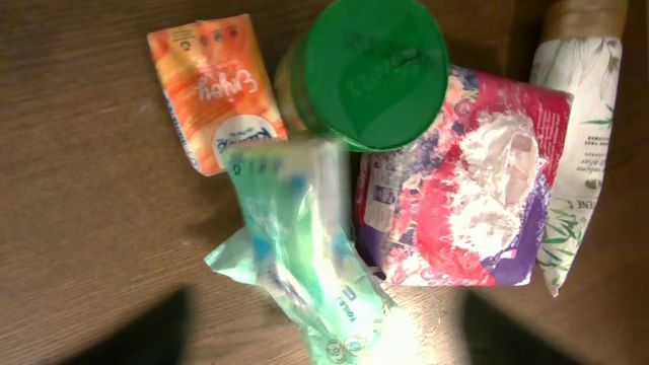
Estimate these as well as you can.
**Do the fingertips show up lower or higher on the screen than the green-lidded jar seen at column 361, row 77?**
lower

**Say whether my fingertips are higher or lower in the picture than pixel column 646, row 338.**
higher

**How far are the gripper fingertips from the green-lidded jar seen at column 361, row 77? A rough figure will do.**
0.09 metres

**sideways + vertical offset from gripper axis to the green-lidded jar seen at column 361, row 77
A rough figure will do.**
right 0.02 metres, then up 0.05 metres

